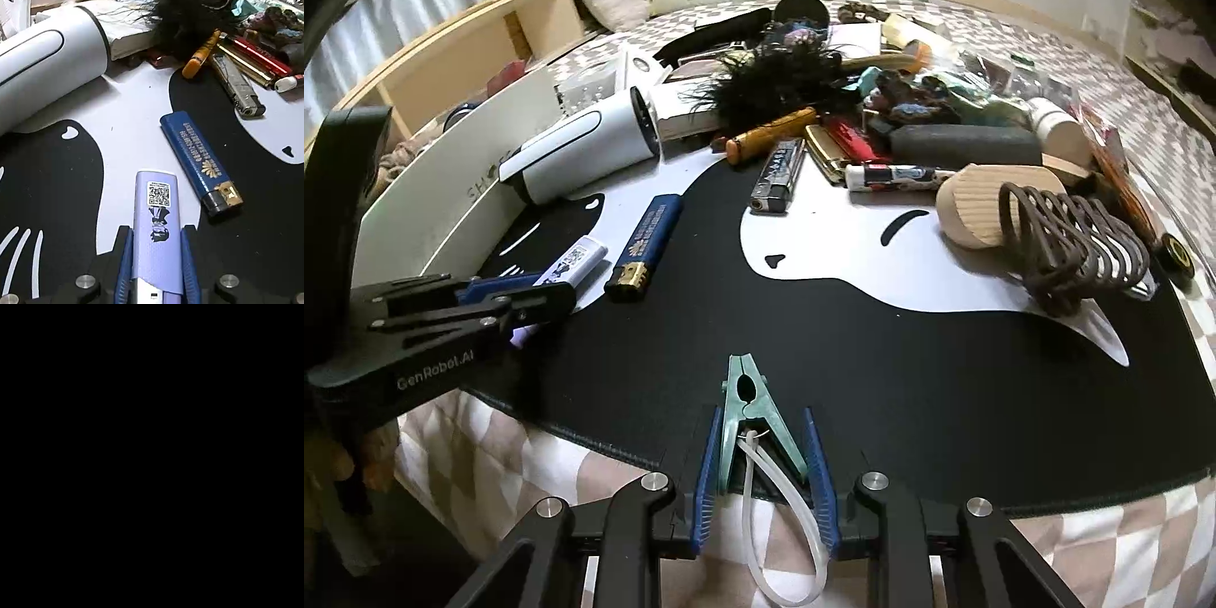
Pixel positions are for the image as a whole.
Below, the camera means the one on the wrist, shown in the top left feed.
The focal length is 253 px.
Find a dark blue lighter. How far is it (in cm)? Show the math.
Location: (198, 163)
Edges: (184, 171), (214, 153)
Size in pixels = √((214 − 184)² + (171 − 153)²) = 35 px
Physical size ≈ 2.3 cm
Depth = focal length × physical size / size in pixels = 253 × 2.3 / 35 = 16.6 cm
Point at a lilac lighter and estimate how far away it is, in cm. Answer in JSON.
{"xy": [157, 229], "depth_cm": 11.8}
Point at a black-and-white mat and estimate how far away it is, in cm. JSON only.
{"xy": [34, 184], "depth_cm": 15.2}
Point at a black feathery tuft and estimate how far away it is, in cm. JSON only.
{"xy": [186, 11], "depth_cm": 20.6}
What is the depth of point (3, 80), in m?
0.138
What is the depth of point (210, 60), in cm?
22.5
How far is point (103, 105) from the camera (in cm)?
19.4
